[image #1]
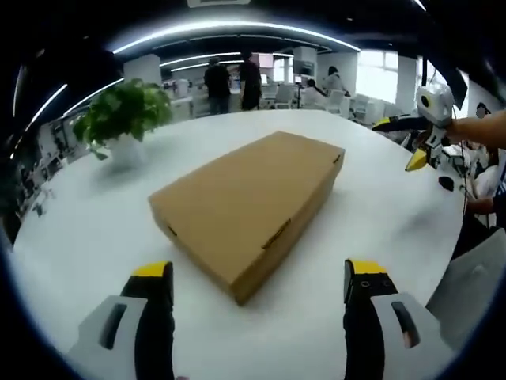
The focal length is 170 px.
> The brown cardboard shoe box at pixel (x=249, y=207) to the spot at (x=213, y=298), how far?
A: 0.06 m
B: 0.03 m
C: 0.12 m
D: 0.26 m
C
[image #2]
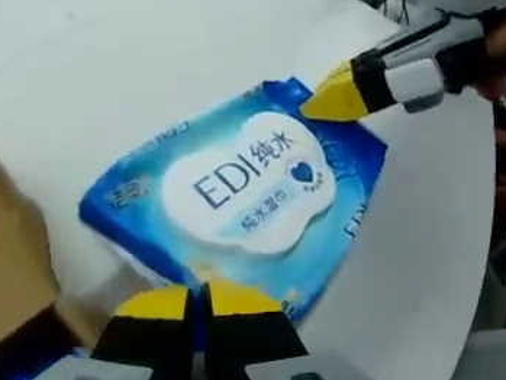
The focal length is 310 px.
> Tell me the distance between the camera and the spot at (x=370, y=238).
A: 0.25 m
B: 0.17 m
A
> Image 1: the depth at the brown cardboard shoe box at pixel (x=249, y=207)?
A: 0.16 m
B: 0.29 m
A
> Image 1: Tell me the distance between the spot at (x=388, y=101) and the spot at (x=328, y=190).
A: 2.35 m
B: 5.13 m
B
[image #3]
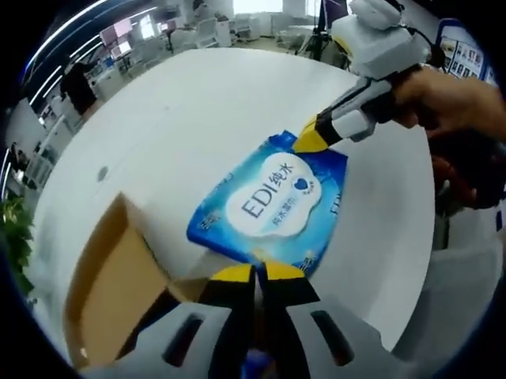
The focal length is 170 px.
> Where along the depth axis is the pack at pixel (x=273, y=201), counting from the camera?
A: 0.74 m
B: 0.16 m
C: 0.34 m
B
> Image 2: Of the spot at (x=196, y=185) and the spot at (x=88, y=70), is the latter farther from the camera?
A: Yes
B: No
A
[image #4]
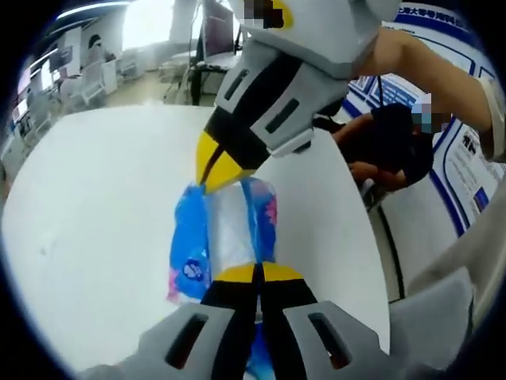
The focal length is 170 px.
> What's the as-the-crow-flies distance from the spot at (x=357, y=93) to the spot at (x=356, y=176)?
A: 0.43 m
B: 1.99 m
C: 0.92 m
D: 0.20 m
B
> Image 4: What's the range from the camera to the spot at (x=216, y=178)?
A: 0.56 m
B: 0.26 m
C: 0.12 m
C
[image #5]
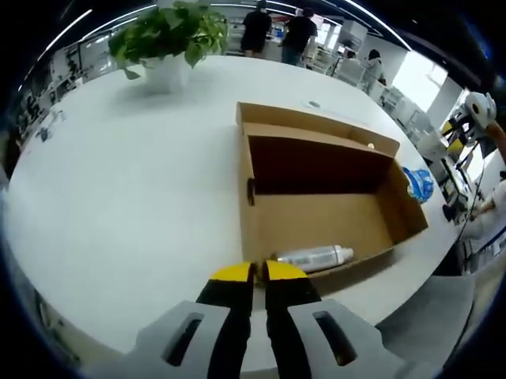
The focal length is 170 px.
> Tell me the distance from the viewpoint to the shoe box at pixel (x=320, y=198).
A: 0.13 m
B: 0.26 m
B
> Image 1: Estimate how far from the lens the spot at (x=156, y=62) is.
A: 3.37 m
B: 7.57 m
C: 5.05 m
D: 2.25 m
A
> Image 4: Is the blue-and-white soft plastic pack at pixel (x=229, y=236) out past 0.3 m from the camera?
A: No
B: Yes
A
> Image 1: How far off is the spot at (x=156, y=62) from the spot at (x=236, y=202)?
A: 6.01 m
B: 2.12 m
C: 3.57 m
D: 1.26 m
A
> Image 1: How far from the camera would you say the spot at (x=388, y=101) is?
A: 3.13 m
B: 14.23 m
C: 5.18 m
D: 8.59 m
A
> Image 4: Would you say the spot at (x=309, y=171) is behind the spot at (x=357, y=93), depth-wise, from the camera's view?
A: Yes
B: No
B
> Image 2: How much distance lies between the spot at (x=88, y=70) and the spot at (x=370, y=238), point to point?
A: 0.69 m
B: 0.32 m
B
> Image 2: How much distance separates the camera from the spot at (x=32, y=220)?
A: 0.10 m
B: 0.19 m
A
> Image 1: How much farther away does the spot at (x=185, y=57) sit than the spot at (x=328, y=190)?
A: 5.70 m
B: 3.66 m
B
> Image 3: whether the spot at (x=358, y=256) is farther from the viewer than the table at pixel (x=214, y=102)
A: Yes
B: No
B
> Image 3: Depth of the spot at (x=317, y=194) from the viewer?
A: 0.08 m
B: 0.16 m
B
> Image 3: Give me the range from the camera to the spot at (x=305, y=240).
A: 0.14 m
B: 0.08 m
A
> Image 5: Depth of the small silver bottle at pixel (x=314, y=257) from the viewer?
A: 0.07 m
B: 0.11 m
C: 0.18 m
C
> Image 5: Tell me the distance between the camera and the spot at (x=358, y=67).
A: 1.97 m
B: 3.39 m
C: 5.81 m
A
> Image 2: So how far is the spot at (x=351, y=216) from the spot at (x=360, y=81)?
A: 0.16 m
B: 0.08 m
B
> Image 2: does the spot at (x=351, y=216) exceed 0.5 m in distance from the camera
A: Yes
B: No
B
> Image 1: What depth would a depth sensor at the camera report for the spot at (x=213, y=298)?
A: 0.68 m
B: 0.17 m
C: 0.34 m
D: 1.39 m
B
